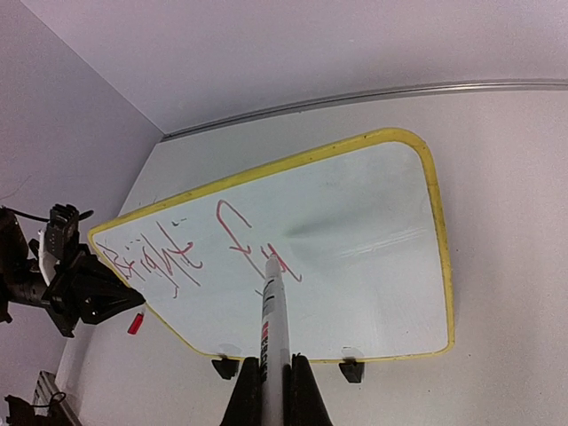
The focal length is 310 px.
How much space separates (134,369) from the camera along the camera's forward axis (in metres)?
0.428

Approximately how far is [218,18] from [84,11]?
32.3 cm

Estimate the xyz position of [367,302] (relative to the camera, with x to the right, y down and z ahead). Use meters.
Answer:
(0.065, 0.064, 0.207)

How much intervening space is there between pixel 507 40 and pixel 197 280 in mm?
495

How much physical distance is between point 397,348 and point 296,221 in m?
0.159

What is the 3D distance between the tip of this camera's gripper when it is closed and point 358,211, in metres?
0.095

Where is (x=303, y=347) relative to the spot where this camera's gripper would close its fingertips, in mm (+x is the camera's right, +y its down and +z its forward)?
(23, 77, 178)

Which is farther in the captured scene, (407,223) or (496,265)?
(496,265)

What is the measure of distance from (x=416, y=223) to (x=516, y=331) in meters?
0.188

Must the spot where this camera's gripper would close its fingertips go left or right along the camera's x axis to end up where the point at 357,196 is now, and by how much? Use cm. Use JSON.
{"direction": "right", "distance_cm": 3.9}

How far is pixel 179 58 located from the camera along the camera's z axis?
54.7cm

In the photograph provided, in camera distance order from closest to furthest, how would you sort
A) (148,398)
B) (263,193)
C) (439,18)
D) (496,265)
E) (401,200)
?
(401,200)
(263,193)
(496,265)
(439,18)
(148,398)

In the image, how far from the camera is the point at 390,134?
0.132 metres

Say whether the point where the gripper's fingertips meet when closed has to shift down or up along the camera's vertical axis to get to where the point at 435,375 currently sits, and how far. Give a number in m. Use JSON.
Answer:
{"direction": "down", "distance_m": 0.102}

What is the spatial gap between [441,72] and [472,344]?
0.390m

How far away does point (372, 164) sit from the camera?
14.3cm

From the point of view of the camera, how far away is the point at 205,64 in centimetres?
54.8

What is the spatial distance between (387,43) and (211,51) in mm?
317

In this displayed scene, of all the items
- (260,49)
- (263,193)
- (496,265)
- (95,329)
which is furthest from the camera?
(95,329)

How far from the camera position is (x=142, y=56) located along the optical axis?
1.848 feet

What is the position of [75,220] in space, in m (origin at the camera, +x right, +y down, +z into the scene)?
(-0.203, 0.007, 0.263)

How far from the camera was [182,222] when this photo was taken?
0.677 feet

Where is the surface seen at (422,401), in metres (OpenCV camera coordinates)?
(0.135, 0.176, 0.227)

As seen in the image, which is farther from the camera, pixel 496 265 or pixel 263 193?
pixel 496 265

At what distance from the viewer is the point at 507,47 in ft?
1.006

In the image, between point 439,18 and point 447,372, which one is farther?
point 439,18

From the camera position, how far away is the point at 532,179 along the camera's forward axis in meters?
0.264
